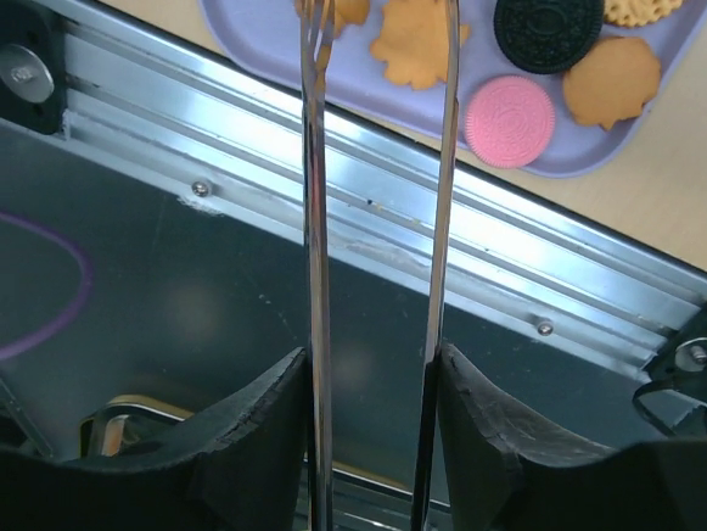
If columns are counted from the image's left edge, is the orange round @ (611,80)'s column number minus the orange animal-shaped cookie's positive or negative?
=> positive
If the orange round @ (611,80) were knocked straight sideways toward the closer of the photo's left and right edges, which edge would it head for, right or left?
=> right
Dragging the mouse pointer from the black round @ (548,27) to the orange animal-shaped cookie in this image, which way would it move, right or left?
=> left
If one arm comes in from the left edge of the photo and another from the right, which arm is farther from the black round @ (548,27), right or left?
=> left
